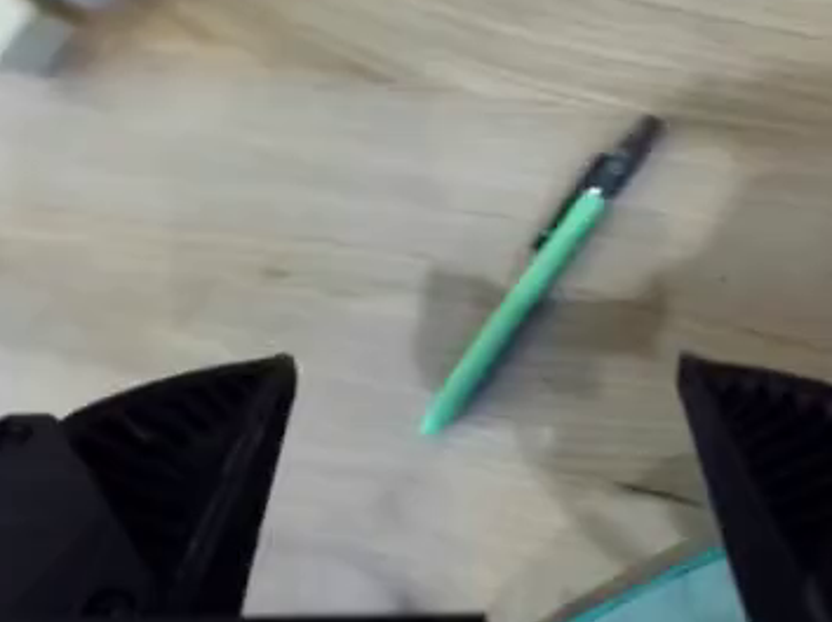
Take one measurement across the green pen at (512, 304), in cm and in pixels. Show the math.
Actual size ≈ 14.6 cm
Opposite edges: (421, 430), (648, 119)
Size in the image = √((648 − 421)² + (430 − 119)²) = 385 px
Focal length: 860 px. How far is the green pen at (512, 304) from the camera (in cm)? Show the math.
Distance = focal length × actual size ÷ size in the image = 860 × 14.6 ÷ 385 = 32.6 cm
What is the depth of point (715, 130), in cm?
30.9
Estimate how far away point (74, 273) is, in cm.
38.3
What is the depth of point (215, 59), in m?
0.360
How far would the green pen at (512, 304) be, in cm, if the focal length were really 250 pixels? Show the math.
Distance = focal length × actual size ÷ size in the image = 250 × 14.6 ÷ 385 = 9.5 cm
